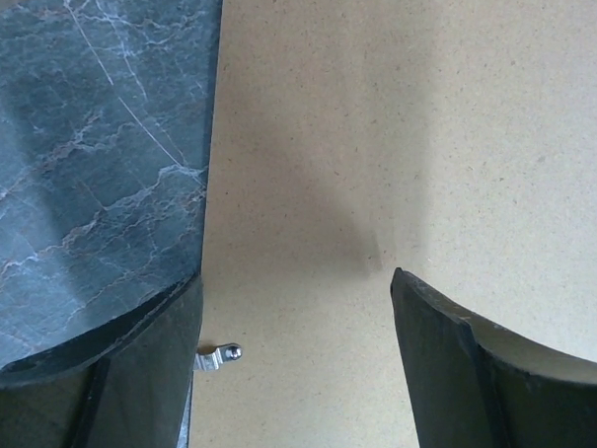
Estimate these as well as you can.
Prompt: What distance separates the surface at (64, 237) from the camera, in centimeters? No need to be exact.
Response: approximately 13 centimeters

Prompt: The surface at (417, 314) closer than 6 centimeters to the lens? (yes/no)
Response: no

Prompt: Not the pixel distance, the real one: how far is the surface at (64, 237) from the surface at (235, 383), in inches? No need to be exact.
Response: approximately 3 inches

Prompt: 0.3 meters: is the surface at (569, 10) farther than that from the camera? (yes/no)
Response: no

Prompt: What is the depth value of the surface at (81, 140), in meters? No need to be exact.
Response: approximately 0.12 meters

